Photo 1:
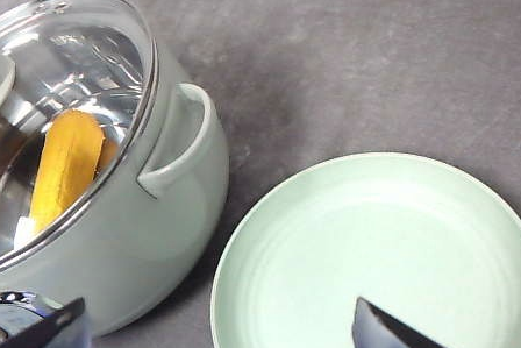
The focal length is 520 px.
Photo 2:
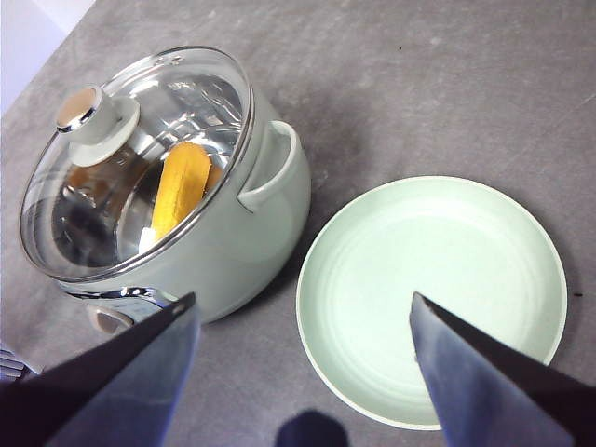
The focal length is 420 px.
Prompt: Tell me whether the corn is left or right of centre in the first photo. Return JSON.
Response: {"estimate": "left"}

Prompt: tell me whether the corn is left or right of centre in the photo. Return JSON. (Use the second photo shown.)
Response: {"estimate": "left"}

